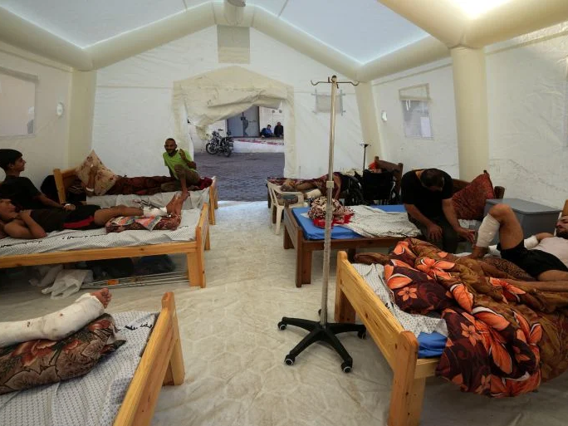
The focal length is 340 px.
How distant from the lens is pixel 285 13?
16.0 ft

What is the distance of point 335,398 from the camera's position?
1.82 meters

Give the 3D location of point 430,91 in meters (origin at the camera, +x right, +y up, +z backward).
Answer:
(1.86, 1.54, -4.21)

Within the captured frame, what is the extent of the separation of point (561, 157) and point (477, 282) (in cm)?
181

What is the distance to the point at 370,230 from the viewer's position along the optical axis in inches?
124

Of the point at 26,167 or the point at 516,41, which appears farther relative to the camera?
the point at 26,167

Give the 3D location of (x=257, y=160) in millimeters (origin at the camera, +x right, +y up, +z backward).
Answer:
(-838, 1692, -10893)

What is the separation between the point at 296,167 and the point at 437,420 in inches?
187

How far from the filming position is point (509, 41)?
307 centimetres

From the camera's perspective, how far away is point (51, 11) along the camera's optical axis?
3.50m

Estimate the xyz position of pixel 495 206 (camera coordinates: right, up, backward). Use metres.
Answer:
(1.49, 0.05, -2.33)

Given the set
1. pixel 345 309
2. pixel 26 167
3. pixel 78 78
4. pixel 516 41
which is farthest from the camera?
pixel 78 78

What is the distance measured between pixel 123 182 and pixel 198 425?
3862 millimetres

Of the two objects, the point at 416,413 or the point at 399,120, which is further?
the point at 399,120

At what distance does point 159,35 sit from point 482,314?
209 inches

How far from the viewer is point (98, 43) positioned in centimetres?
468

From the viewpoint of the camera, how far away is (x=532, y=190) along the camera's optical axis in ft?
10.3

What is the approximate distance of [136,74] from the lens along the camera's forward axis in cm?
524

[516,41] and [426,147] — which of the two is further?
[426,147]

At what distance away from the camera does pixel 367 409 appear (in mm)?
1748

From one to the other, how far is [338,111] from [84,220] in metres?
4.27

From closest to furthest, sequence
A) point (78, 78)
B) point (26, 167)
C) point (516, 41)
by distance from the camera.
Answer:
point (516, 41), point (26, 167), point (78, 78)

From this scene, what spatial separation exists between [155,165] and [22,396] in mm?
4631
